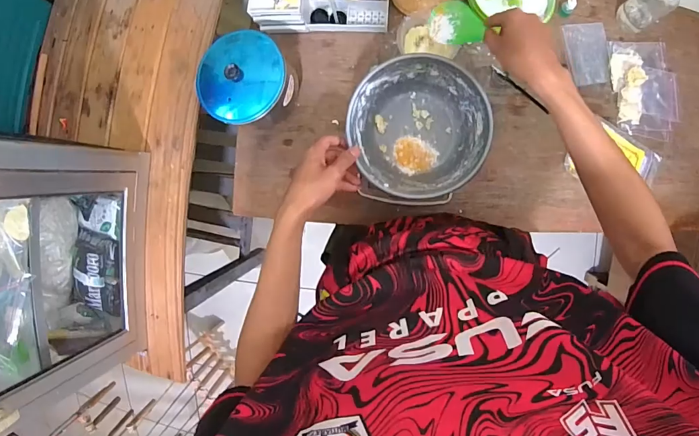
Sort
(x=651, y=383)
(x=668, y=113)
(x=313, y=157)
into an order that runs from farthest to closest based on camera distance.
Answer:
(x=668, y=113), (x=313, y=157), (x=651, y=383)

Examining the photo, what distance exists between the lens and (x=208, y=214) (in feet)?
3.681

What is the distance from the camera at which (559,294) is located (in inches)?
14.84

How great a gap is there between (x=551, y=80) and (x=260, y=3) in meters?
0.472

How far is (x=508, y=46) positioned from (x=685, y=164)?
21.08 inches

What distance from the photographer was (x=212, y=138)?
1372mm

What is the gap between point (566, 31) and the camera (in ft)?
2.041

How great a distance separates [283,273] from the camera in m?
0.471

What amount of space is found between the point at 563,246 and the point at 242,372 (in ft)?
4.277

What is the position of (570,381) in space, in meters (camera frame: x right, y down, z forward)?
(0.150, 0.122, 0.247)

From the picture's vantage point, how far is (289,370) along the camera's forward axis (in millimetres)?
356

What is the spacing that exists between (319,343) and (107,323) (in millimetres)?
438

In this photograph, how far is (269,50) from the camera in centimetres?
57.3

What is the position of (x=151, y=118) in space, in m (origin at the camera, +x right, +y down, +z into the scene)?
(-0.347, -0.159, 0.641)

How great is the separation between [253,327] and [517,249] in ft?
1.102

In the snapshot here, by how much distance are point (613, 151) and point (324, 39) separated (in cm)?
51.6

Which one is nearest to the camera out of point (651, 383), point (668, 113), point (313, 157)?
point (651, 383)

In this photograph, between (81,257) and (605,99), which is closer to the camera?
(81,257)

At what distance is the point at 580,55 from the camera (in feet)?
2.072

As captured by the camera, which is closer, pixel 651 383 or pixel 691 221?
pixel 651 383

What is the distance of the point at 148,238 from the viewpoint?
65.9 cm

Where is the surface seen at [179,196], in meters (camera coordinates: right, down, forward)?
(-0.282, -0.029, 0.646)
